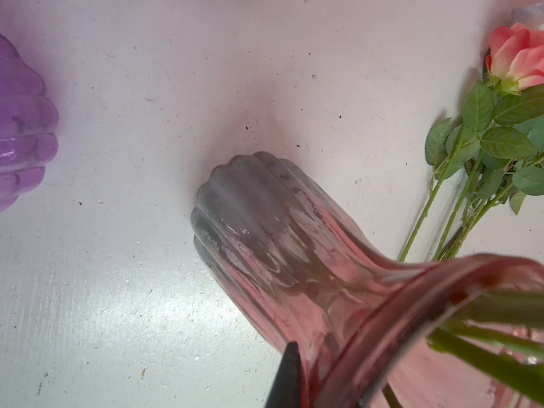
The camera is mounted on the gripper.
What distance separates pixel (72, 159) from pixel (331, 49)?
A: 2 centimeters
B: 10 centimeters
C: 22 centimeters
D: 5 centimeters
C
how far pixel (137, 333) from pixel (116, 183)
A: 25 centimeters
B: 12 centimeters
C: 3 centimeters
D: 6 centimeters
B
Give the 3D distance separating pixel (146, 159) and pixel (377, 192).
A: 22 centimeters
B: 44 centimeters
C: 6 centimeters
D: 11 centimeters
A
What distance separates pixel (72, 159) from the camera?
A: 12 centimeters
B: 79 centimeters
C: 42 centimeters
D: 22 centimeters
D
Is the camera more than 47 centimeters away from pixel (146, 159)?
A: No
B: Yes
A
